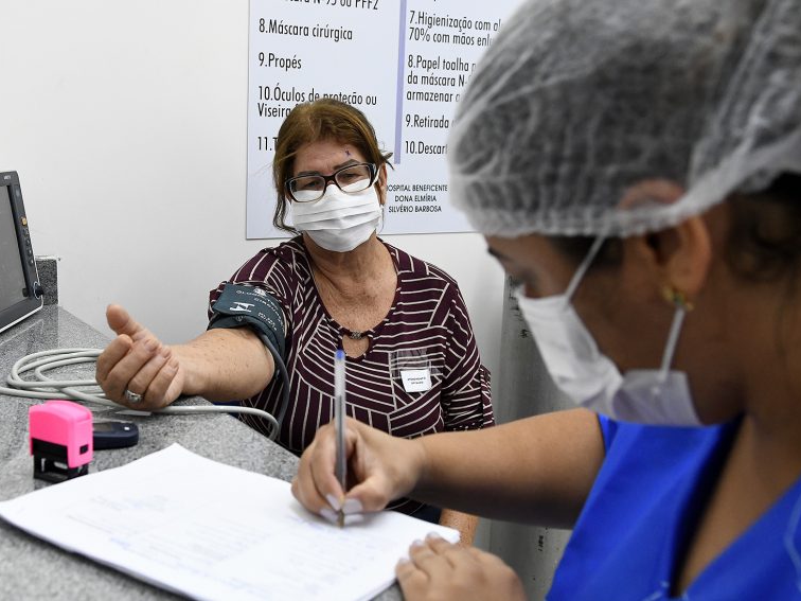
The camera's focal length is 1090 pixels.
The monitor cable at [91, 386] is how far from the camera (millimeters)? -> 1008 mm
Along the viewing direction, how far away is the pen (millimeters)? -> 756 mm
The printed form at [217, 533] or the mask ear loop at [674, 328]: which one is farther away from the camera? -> the printed form
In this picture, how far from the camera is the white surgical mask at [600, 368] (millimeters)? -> 634 mm
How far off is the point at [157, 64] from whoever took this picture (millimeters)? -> 1476 mm
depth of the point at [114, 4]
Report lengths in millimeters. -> 1429 mm
